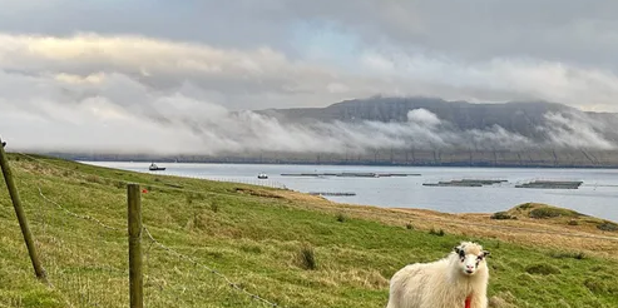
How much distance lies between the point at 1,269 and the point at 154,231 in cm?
1214

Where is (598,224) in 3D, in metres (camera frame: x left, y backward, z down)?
(-30.46, -62.03, 7.53)

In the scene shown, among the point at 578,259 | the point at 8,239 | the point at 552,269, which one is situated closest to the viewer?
the point at 8,239

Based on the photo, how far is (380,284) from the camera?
19.8 metres

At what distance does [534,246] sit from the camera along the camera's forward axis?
3571 cm

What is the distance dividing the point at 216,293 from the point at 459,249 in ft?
19.6

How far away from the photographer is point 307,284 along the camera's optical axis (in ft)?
58.9

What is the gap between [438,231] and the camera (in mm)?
37122

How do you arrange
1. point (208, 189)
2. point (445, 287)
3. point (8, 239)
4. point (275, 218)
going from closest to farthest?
point (445, 287) → point (8, 239) → point (275, 218) → point (208, 189)

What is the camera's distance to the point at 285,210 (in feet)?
131

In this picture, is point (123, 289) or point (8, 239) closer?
point (123, 289)

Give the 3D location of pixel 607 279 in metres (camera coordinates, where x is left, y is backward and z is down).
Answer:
(-11.44, -22.52, 4.86)

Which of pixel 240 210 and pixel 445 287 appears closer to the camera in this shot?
pixel 445 287

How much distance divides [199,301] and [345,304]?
164 inches

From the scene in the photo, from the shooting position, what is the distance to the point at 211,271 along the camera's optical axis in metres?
16.0

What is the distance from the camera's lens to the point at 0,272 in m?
11.9

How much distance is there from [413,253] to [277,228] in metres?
7.56

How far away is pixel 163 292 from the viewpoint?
13.4 meters

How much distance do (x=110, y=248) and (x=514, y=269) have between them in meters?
15.9

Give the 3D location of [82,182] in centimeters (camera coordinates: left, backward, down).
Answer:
(1457, -3882, 188)

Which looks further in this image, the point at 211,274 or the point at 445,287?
the point at 211,274

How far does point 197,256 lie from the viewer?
2013 centimetres

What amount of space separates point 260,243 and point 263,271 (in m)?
6.10
